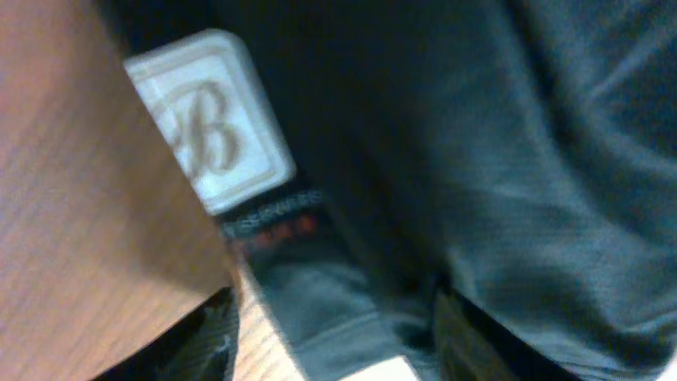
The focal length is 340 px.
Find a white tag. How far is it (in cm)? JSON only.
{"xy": [194, 77], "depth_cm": 7.5}
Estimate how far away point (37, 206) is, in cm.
8.9
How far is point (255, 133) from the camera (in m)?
0.080
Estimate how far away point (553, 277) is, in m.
0.099
